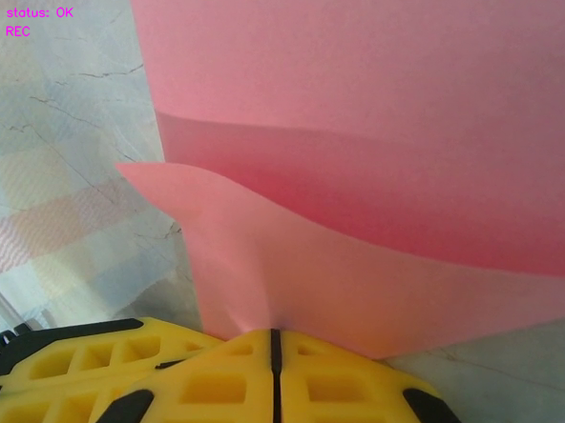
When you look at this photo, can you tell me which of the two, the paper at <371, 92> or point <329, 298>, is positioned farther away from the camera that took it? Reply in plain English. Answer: Of the pair the paper at <371, 92> and point <329, 298>, the one farther out is point <329, 298>.
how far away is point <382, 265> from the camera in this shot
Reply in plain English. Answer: Relative to the camera, point <382, 265> sits at a depth of 66 millimetres.
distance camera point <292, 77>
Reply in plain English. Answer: The range from the camera to point <292, 77> is 62 millimetres.
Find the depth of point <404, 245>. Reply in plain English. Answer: Measured from the camera, point <404, 245> is 62 millimetres away.
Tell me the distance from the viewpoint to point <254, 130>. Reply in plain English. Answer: The distance from the camera to point <254, 130> is 72 millimetres.
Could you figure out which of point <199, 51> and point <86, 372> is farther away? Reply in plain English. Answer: Between point <199, 51> and point <86, 372>, the object deeper in the scene is point <86, 372>.
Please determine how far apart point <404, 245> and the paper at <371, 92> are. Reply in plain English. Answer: Measured point to point, point <404, 245> and the paper at <371, 92> are 25 millimetres apart.
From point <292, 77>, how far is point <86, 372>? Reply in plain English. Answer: The Euclidean distance from point <292, 77> to point <86, 372> measures 92 millimetres.
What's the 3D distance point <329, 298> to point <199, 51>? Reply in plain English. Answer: The real-world distance between point <329, 298> and point <199, 51> is approximately 56 millimetres.
